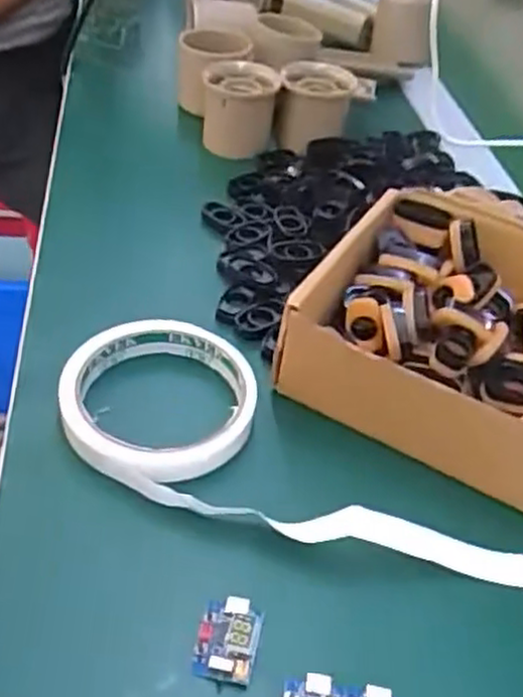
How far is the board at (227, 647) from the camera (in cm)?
27.2
